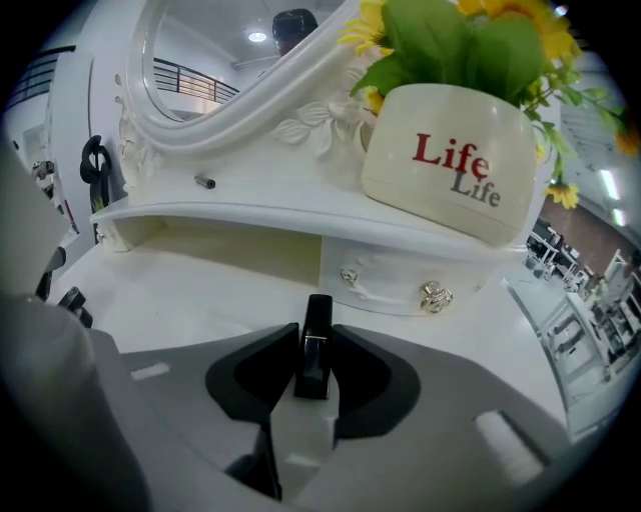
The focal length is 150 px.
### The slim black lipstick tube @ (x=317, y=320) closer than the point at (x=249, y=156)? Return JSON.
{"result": true}

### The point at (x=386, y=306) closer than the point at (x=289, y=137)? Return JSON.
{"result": true}

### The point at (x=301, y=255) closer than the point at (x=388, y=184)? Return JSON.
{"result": false}

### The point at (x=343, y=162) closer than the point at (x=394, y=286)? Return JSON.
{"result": false}

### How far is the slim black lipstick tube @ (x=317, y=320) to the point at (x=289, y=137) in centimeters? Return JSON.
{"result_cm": 19.6}

